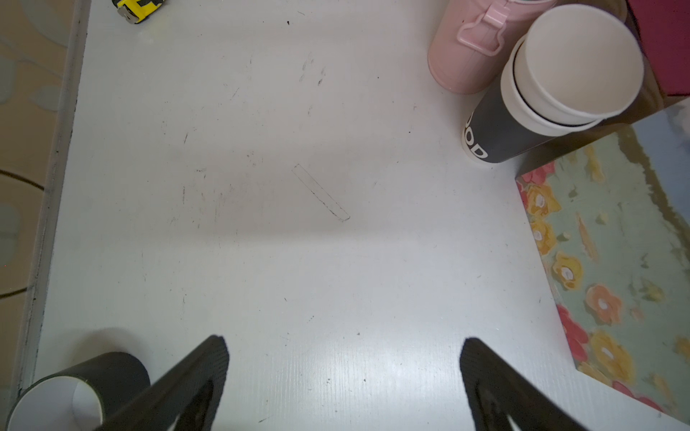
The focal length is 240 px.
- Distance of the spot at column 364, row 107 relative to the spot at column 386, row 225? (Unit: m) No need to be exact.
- around 0.14 metres
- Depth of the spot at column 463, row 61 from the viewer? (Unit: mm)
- around 269 millimetres
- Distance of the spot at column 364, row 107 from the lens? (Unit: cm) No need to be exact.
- around 31 centimetres
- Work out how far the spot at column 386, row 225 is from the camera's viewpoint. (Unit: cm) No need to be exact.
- around 29 centimetres
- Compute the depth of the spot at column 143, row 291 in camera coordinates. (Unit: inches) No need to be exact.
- around 11 inches
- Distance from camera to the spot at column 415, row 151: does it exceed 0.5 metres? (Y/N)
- N
